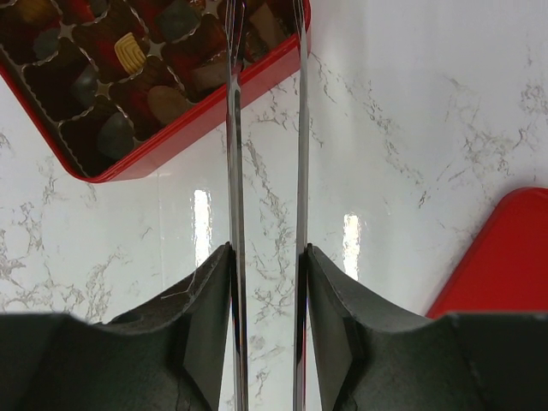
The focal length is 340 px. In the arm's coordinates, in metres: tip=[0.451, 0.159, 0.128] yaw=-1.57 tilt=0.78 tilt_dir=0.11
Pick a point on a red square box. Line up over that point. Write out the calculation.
Red square box: at (162, 141)
Where the gripper would land: (285, 219)
Error right in the picture ~ -0.074 m
Error up in the picture ~ 0.056 m
Picture right, in the arm's axes = (cos(yaw), sin(yaw)) = (cos(-1.57), sin(-1.57)) = (0.001, -1.000)
Picture up, in the arm's axes = (-sin(yaw), cos(yaw)) = (1.000, 0.001)
Move = error right * picture right + error up * picture up = -0.074 * (0.001, -1.000) + 0.056 * (1.000, 0.001) = (0.056, 0.074) m
New position = tip + move = (0.451, 0.159) + (0.056, 0.074) = (0.507, 0.233) m
Distance to move = sqrt(0.056**2 + 0.074**2) = 0.093 m
Already lined up (within 0.02 m)? 0.093 >= 0.02, so no
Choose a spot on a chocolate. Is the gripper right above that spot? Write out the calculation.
Chocolate: at (128, 50)
Where the gripper would land: (285, 219)
Error right in the picture ~ -0.106 m
Error up in the picture ~ 0.121 m
Picture right, in the arm's axes = (cos(yaw), sin(yaw)) = (cos(-1.57), sin(-1.57)) = (0.001, -1.000)
Picture up, in the arm's axes = (-sin(yaw), cos(yaw)) = (1.000, 0.001)
Move = error right * picture right + error up * picture up = -0.106 * (0.001, -1.000) + 0.121 * (1.000, 0.001) = (0.121, 0.106) m
New position = tip + move = (0.451, 0.159) + (0.121, 0.106) = (0.572, 0.265) m
Distance to move = sqrt(0.121**2 + 0.106**2) = 0.161 m
Lined up (within 0.02 m)? 0.161 >= 0.02, so no
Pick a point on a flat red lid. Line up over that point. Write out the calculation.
Flat red lid: at (504, 248)
Where the gripper would land: (285, 219)
Error right in the picture ~ 0.161 m
Error up in the picture ~ -0.020 m
Picture right, in the arm's axes = (cos(yaw), sin(yaw)) = (cos(-1.57), sin(-1.57)) = (0.001, -1.000)
Picture up, in the arm's axes = (-sin(yaw), cos(yaw)) = (1.000, 0.001)
Move = error right * picture right + error up * picture up = 0.161 * (0.001, -1.000) + (-0.020) * (1.000, 0.001) = (-0.020, -0.161) m
New position = tip + move = (0.451, 0.159) + (-0.020, -0.161) = (0.431, -0.002) m
Distance to move = sqrt((-0.020)**2 + (-0.161)**2) = 0.162 m
Already lined up (within 0.02 m)? 0.162 >= 0.02, so no
